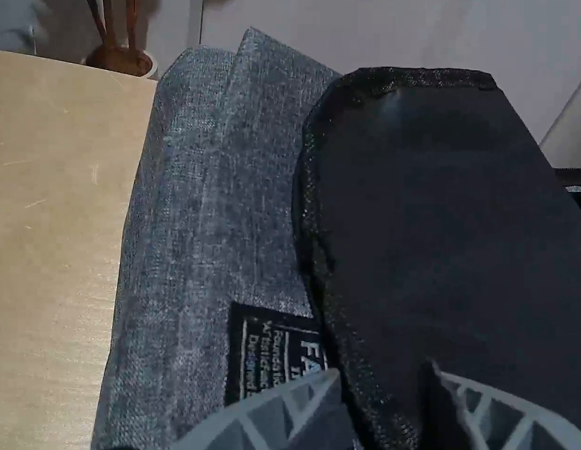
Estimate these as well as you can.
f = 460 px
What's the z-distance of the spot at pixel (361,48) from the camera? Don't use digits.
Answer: one thousand six hundred twenty-five millimetres
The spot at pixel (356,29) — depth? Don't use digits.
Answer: one thousand five hundred eighty millimetres
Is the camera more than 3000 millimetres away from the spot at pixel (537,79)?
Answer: no
